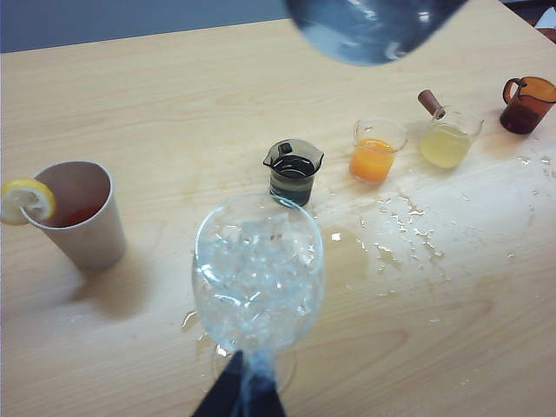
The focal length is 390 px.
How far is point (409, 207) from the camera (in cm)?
47.9
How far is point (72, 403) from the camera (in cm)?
32.5
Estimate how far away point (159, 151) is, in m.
0.501
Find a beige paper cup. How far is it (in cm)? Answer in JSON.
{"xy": [85, 229], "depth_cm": 32.9}
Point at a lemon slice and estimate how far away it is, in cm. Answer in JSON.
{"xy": [29, 195], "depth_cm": 32.7}
